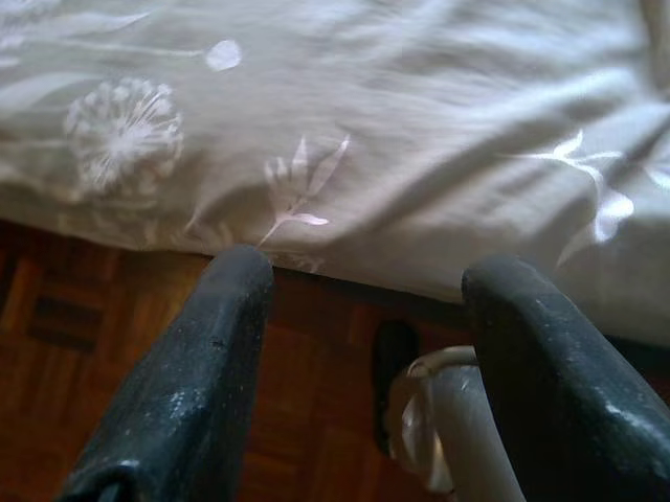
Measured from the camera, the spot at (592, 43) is 0.239 m away.
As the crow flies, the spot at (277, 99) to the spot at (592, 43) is 0.185 m.
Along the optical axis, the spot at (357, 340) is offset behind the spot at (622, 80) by 0.451 m.
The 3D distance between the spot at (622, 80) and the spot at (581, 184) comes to 0.064 m.
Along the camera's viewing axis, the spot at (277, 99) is 0.258 m out.
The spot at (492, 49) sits 0.244 m from the camera.
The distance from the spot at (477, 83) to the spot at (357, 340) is 0.508 m.
